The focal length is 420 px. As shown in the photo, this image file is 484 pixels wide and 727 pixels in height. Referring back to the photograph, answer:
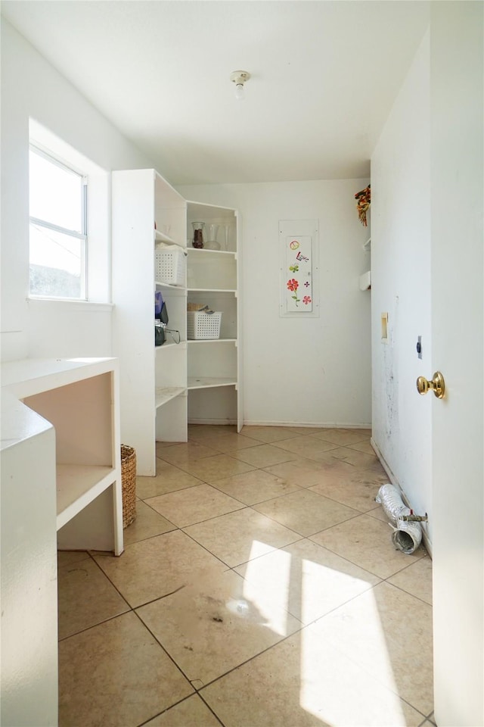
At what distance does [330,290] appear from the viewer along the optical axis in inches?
158

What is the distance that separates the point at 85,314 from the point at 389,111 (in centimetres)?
225

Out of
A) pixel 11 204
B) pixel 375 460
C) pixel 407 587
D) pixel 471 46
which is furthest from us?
pixel 375 460

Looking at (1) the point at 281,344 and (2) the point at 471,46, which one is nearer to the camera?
(2) the point at 471,46

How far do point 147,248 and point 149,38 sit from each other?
1.12m

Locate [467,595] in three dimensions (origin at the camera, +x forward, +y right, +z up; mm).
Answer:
(743, 395, -405)

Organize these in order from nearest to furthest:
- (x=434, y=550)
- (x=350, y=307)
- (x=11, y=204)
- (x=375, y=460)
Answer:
(x=434, y=550), (x=11, y=204), (x=375, y=460), (x=350, y=307)

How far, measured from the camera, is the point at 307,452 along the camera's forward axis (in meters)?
3.30

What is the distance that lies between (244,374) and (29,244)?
8.01 ft

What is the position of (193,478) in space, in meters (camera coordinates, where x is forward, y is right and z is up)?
(2.73, -0.31, -0.74)

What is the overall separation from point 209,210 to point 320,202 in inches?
41.3

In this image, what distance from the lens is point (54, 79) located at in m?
2.16

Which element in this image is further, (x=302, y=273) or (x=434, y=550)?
(x=302, y=273)

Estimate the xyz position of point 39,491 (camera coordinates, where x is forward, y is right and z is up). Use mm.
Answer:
(470, -224, -142)

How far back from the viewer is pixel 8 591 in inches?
15.8

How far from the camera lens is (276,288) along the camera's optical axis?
4078mm

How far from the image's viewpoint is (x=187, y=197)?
4.18 m

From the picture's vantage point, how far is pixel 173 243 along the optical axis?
11.0ft

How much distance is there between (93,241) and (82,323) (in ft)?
2.11

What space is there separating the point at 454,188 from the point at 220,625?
4.54 feet

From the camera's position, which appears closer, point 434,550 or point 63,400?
point 434,550

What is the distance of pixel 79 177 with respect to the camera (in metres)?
2.74

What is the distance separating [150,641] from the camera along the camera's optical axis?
130 centimetres
